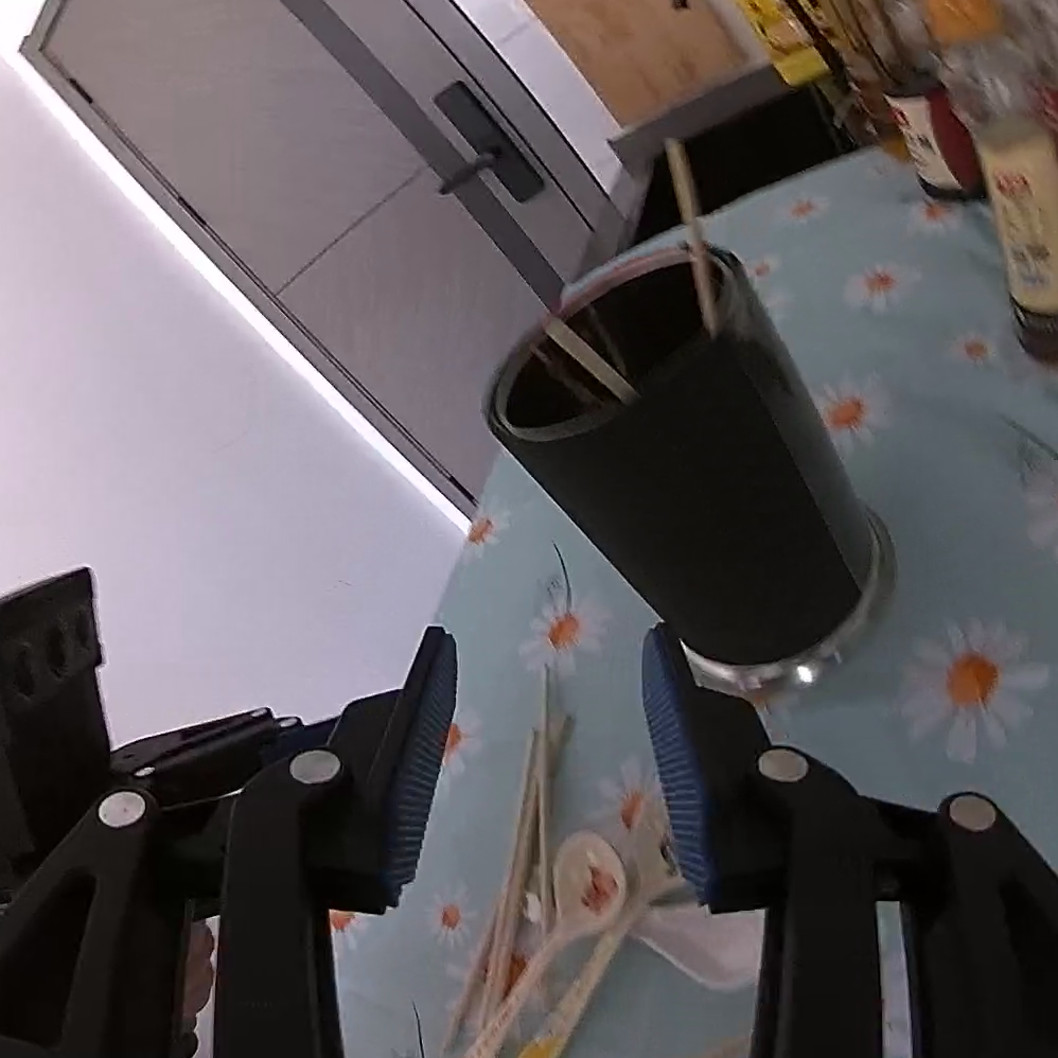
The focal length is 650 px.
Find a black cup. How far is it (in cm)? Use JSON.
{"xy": [712, 492], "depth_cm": 20.5}
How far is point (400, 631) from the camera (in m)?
1.759
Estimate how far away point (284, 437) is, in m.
1.607
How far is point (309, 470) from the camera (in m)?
1.649
